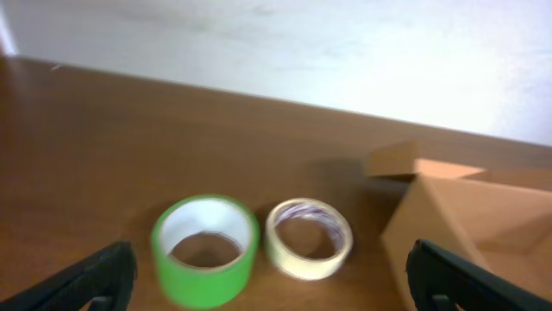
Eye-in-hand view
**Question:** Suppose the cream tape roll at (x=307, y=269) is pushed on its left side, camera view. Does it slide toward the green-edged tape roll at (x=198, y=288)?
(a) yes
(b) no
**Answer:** b

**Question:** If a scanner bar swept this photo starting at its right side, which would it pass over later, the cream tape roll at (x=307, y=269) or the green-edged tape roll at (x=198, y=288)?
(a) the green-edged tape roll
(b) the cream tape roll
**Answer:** a

